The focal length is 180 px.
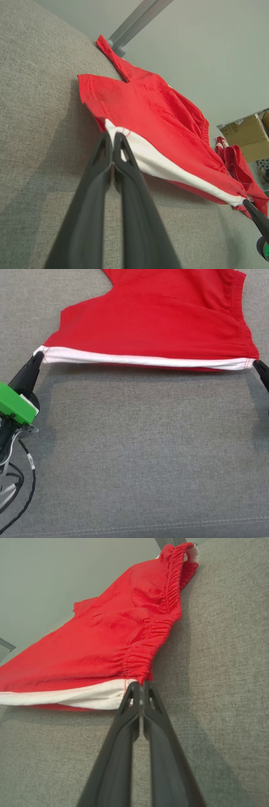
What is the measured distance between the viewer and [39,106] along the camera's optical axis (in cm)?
14.4

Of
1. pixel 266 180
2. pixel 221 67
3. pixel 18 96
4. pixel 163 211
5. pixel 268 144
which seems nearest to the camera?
pixel 18 96

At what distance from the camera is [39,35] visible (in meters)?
0.176

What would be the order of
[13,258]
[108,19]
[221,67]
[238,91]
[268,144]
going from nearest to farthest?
[13,258] < [108,19] < [221,67] < [238,91] < [268,144]

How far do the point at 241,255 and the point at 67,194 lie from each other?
1.200 feet

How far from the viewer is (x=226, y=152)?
1.415ft

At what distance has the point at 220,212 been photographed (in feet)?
1.103

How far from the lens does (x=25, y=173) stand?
11.8 cm

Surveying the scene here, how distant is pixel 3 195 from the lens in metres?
0.103

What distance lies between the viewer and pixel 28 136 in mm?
128

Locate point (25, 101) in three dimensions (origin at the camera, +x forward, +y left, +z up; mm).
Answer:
(136, 88, 27)

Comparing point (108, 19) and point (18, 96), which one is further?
point (108, 19)

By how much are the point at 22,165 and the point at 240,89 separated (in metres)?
0.928

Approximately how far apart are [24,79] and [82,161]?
0.087 m

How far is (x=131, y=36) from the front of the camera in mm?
564

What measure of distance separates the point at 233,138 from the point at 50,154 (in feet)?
3.857

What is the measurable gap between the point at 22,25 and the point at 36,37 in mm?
16

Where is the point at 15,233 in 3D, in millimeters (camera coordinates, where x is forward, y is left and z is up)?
(102, 73, -61)

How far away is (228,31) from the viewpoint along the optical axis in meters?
0.597

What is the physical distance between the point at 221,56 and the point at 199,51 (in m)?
0.087

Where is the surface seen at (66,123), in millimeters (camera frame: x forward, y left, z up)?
(159, 62, 10)

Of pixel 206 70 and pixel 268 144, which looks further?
pixel 268 144

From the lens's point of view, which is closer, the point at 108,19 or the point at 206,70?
the point at 108,19
